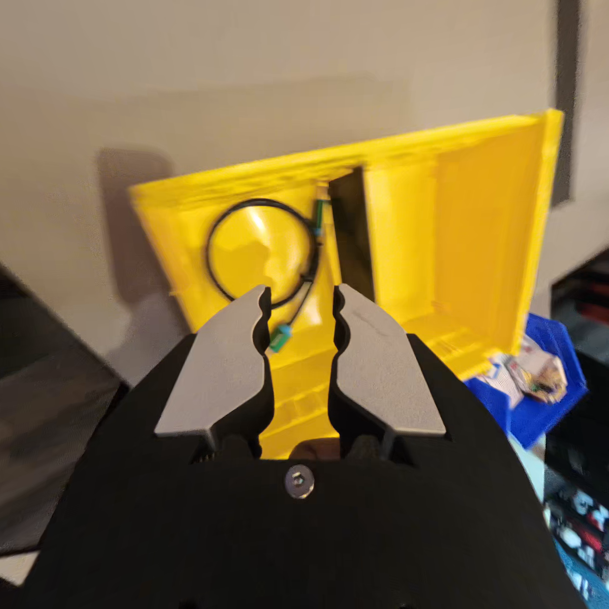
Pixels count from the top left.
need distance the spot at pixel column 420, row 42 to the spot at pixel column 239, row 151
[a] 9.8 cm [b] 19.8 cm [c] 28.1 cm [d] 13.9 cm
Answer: [b] 19.8 cm
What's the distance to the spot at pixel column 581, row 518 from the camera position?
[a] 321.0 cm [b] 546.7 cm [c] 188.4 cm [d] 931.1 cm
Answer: [a] 321.0 cm
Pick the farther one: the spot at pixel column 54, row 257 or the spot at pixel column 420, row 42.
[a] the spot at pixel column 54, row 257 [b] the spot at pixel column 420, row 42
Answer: [b] the spot at pixel column 420, row 42
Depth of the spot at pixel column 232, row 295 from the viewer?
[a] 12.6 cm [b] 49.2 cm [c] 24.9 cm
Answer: [c] 24.9 cm
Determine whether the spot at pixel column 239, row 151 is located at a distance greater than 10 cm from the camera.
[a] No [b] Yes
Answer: [b] Yes
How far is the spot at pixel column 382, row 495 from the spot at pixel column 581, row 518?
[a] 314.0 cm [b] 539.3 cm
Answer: [b] 539.3 cm
